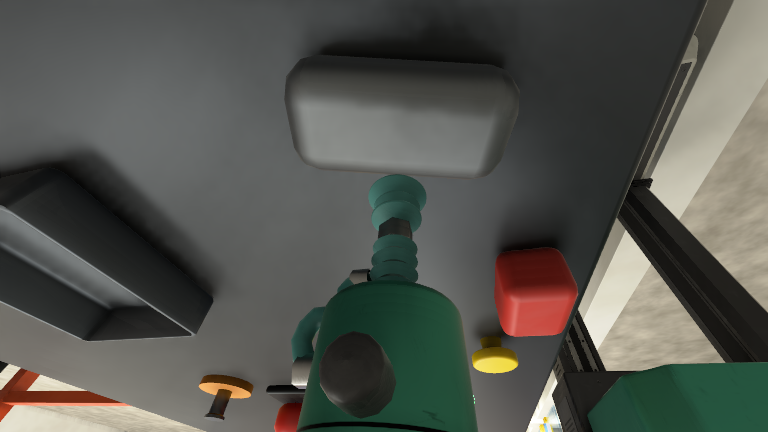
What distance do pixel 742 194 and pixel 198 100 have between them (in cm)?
193.8

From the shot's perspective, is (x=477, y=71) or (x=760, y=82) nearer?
(x=477, y=71)

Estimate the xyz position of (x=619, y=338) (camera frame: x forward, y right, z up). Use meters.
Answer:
(2.167, 1.765, -0.918)

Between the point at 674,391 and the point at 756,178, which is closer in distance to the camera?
the point at 674,391

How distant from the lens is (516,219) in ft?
0.833

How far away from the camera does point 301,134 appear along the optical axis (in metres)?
0.161

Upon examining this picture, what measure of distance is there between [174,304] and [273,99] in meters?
0.275

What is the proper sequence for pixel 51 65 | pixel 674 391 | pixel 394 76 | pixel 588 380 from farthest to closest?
pixel 588 380, pixel 674 391, pixel 51 65, pixel 394 76

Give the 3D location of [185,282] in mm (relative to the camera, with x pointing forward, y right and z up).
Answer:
(343, -235, -79)

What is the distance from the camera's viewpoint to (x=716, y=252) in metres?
1.473

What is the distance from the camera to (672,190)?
41.93 inches

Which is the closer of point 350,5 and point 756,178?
point 350,5

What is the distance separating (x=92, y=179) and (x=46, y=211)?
0.126ft

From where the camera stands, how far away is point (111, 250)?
0.272m

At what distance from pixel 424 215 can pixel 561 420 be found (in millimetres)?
663

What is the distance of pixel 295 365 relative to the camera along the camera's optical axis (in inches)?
3.03

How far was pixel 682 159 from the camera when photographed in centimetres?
97.7

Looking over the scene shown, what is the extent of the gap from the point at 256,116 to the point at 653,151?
1.094 m

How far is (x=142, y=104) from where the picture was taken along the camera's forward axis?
201 mm

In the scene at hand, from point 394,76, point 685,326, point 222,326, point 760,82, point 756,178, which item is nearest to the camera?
point 394,76

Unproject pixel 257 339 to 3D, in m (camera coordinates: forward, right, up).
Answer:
(0.470, -0.206, -0.201)

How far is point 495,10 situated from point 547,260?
201 mm

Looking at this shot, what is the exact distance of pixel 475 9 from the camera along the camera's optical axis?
15.3cm
